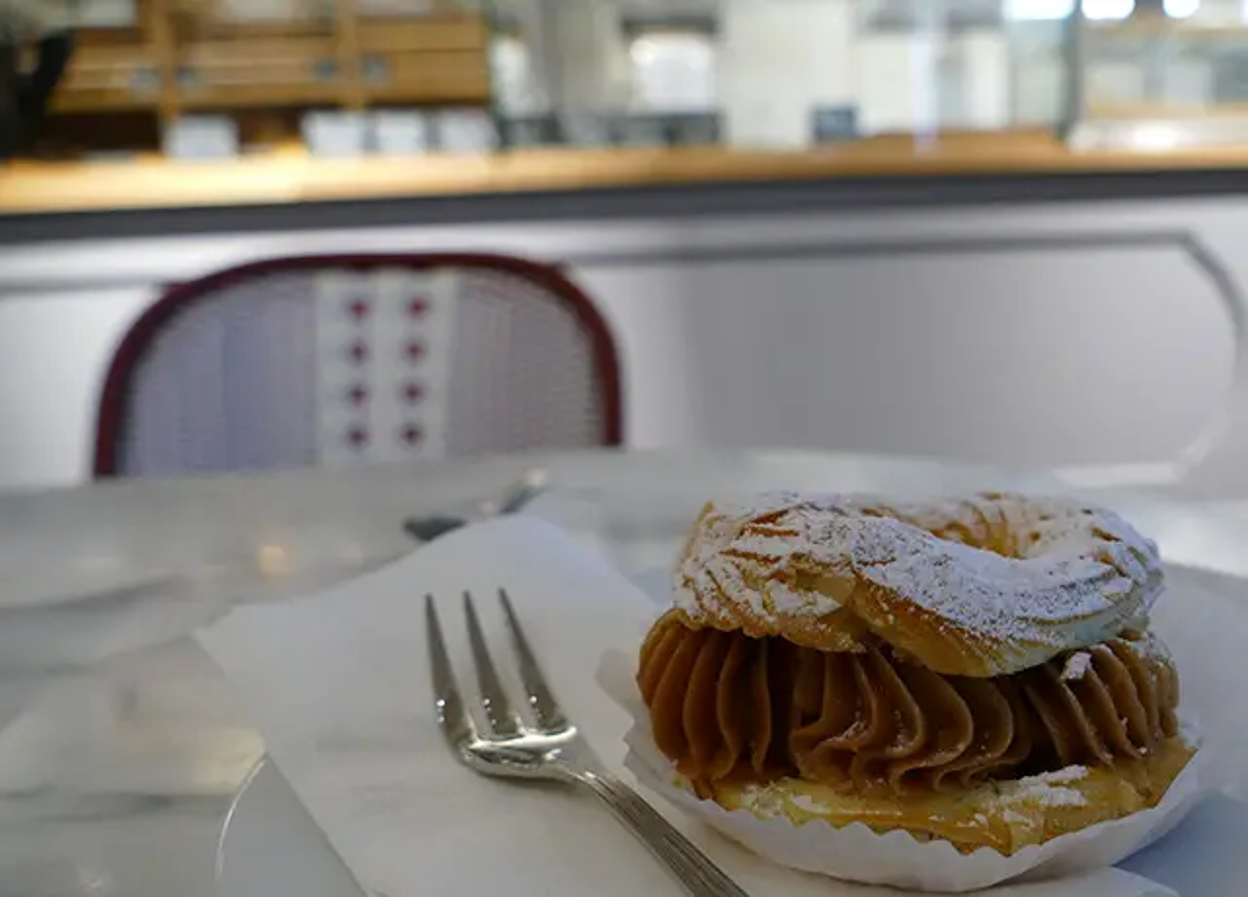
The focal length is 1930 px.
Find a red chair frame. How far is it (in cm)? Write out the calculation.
Pixel: (355, 264)
Edge pixels: (114, 353), (593, 307)
Apparent size = √((593 − 114)² + (353 − 307)²) = 481 px
Real size ≈ 38.5 cm
Depth = focal length × real size ÷ apparent size = 1930 × 38.5 ÷ 481 = 154.5 cm
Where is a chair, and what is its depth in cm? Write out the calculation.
Pixel: (359, 367)
Edge pixels: (106, 387), (613, 348)
Apparent size = √((613 − 106)² + (387 − 348)²) = 508 px
Real size ≈ 41.6 cm
Depth = focal length × real size ÷ apparent size = 1930 × 41.6 ÷ 508 = 158.0 cm
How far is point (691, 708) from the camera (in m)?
0.711
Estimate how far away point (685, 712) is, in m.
0.713
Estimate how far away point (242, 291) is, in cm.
158.1
